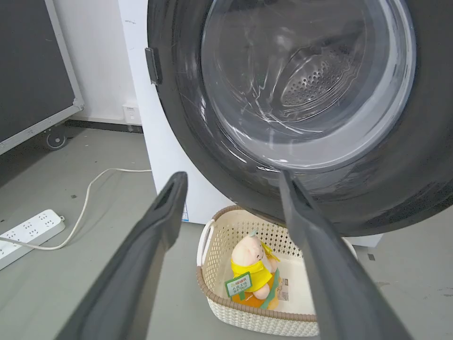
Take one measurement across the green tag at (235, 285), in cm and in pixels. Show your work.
True size ≈ 4.8 cm
Edges: (226, 290), (250, 280)
Size in pixels = √((250 - 226)² + (290 - 280)²) = 26 px
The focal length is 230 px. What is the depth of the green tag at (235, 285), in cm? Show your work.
Depth = focal length · true size / size in pixels = 230 · 4.8 / 26 = 42.5 cm
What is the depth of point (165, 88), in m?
0.420
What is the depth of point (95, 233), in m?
0.688
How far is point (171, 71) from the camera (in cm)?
40.6
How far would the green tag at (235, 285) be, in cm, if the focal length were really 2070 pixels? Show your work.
Depth = focal length · true size / size in pixels = 2070 · 4.8 / 26 = 382.2 cm
